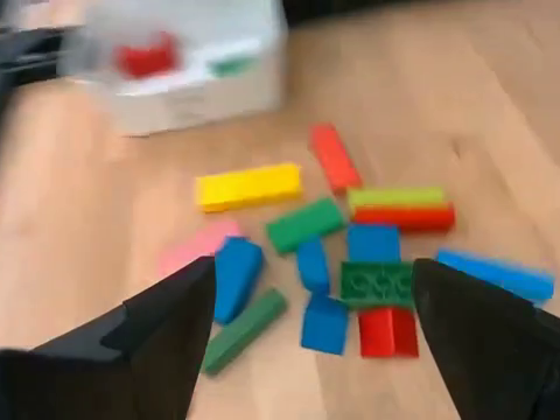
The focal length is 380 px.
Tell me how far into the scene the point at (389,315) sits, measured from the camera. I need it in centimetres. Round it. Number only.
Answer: 26
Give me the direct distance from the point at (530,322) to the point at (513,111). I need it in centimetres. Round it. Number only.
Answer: 36
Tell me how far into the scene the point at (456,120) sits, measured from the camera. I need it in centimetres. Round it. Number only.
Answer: 36
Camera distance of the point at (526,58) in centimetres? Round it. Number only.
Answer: 39
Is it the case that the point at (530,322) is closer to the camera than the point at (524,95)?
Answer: Yes
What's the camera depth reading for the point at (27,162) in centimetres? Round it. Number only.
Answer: 40
